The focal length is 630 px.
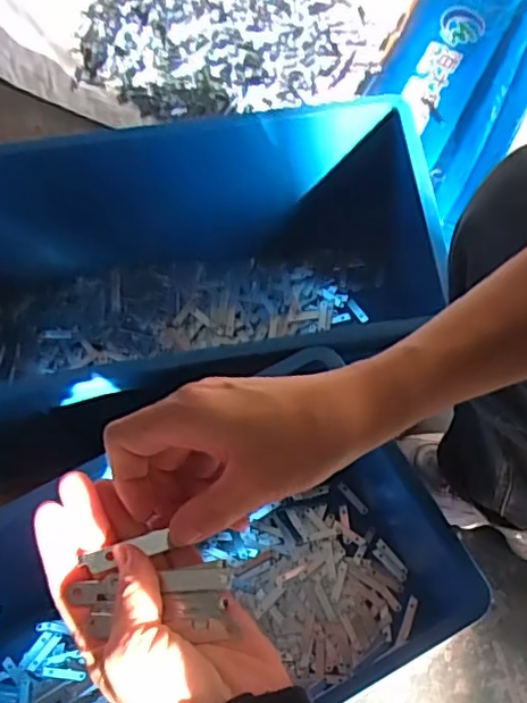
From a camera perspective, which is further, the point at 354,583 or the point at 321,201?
the point at 321,201

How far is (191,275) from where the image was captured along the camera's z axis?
3.040 ft

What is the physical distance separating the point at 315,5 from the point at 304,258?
1.650 ft

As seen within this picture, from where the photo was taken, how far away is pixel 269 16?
1.22 metres

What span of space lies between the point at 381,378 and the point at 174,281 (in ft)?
2.23

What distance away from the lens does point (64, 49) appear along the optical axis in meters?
1.24

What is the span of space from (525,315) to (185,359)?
1.308 ft

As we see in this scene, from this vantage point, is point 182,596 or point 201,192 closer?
point 182,596

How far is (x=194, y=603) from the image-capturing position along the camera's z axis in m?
0.26

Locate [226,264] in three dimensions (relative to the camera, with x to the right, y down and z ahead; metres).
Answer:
(-0.042, -0.101, 0.949)

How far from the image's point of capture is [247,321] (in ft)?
2.93

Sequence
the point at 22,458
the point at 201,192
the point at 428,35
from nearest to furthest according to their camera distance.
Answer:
the point at 22,458
the point at 201,192
the point at 428,35

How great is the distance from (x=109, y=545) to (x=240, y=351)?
360 mm

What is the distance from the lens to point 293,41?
1184mm

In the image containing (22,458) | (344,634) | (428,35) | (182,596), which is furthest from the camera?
(428,35)

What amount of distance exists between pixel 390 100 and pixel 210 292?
0.32 m

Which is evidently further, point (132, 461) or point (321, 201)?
point (321, 201)

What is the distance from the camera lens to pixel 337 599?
2.221 ft

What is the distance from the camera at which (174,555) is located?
0.29 meters

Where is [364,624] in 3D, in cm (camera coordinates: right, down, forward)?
(11.0, 30.8, 65.9)

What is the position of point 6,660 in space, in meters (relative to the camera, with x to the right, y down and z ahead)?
(-0.294, 0.356, 0.715)

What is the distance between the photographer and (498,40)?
1.11 meters

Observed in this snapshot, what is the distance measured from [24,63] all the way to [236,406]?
1.08 metres
